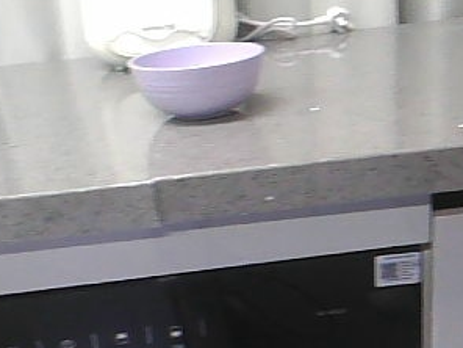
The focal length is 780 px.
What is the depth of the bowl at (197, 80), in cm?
74.1
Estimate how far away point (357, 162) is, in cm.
61.8
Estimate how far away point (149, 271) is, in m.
0.66
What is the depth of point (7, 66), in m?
1.16
